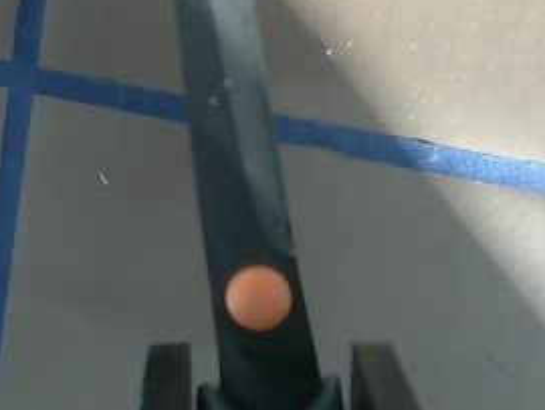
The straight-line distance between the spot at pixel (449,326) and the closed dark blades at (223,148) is 20.9 centimetres.
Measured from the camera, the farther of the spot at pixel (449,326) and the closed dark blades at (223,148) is the spot at pixel (449,326).
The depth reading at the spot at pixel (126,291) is 34.4 centimetres.
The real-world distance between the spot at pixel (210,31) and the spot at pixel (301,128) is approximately 18.0 centimetres.
